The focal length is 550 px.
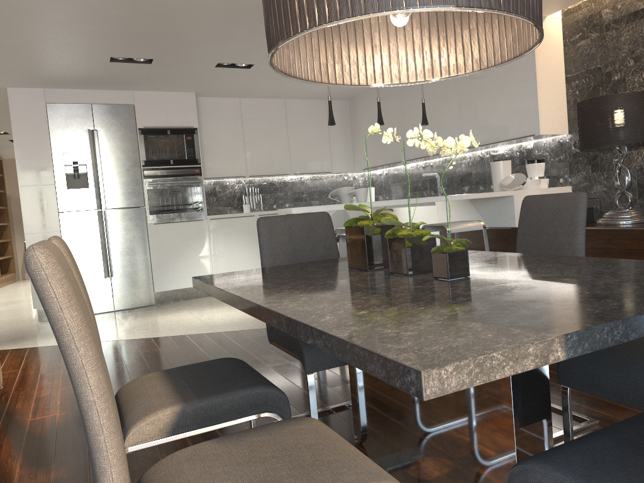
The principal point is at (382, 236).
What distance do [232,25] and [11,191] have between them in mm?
9483

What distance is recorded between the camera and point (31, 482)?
217cm

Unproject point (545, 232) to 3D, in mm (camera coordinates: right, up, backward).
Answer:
(709, 16, -2410)

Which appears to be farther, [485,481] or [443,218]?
[443,218]

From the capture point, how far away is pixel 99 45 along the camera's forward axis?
4.68m

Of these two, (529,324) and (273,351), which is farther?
(273,351)

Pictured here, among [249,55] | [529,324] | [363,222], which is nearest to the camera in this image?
[529,324]

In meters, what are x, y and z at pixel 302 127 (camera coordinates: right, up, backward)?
(-1.11, 1.50, -7.65)

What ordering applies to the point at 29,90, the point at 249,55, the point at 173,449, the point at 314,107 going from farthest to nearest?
the point at 314,107 → the point at 29,90 → the point at 249,55 → the point at 173,449

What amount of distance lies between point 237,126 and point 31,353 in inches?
148

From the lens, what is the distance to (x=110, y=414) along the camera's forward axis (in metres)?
0.79

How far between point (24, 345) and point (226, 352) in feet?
7.03

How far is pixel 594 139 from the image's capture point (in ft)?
13.2

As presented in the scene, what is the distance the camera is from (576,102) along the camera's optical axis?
4.90 metres

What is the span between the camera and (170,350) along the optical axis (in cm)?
419

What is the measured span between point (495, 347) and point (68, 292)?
0.61 metres

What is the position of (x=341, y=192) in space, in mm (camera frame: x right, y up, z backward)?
(-325, 343, -4385)

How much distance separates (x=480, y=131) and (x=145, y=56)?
3252 mm

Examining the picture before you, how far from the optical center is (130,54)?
197 inches

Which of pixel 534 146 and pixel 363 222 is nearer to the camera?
pixel 363 222

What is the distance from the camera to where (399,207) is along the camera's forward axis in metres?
6.37

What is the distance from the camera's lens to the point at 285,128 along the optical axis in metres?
7.53

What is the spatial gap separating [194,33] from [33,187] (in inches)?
110
